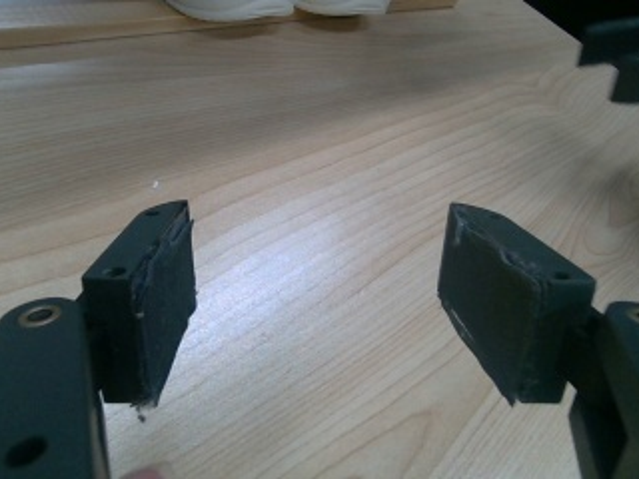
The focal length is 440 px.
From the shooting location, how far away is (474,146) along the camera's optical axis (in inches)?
11.75

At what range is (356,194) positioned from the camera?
0.747 ft

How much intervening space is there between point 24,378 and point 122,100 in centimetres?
18.4

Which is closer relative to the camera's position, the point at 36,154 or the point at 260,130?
the point at 36,154

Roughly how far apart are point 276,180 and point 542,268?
152 mm

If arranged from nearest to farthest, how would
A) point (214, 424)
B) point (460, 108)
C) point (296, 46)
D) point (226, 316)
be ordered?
point (214, 424)
point (226, 316)
point (296, 46)
point (460, 108)

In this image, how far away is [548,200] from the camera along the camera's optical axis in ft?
0.954

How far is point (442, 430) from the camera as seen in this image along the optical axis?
167 mm

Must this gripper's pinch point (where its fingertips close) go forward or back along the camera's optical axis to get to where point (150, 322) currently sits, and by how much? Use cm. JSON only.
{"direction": "back", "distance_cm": 2.8}

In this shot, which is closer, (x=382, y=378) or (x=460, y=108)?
(x=382, y=378)

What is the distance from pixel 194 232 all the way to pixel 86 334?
112 mm

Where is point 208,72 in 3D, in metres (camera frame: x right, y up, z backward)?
(-0.064, 0.096, -0.245)

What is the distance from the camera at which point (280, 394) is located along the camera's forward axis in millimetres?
152

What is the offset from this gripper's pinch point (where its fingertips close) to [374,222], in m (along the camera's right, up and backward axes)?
(0.030, 0.004, -0.113)

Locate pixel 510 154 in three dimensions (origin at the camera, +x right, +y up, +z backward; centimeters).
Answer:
(13.2, 5.9, -30.9)

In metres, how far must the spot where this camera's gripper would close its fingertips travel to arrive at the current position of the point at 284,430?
0.079

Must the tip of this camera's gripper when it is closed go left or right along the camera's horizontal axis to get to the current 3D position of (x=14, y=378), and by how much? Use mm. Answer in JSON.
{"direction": "left", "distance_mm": 40}

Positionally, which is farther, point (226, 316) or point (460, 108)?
point (460, 108)

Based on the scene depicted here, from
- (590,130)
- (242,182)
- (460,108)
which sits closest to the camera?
(242,182)

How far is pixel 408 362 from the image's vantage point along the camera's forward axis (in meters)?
0.179

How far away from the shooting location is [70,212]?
0.164 meters

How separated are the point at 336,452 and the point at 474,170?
0.653 ft

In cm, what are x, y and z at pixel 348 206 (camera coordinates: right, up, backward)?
(1.4, 1.7, -22.0)

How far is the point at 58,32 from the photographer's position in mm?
214

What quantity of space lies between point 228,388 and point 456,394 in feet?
0.303

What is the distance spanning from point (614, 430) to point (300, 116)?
0.217 meters

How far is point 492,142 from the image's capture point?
12.22 inches
